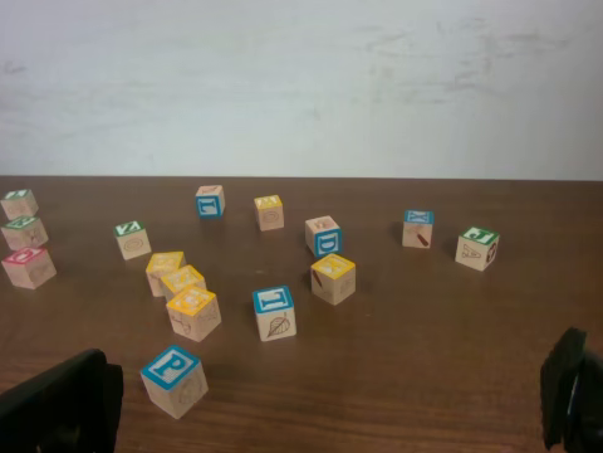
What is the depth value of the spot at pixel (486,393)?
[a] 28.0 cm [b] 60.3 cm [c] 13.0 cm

[a]

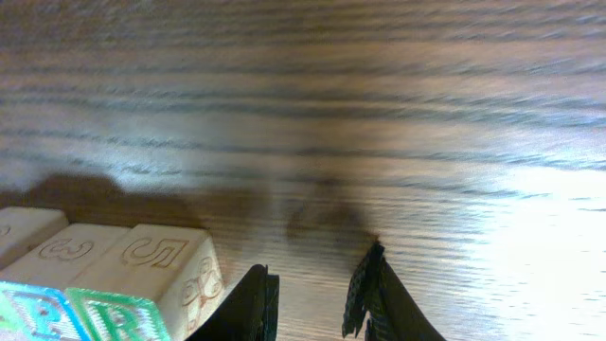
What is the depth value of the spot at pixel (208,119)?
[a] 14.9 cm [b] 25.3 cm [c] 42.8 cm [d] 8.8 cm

[d]

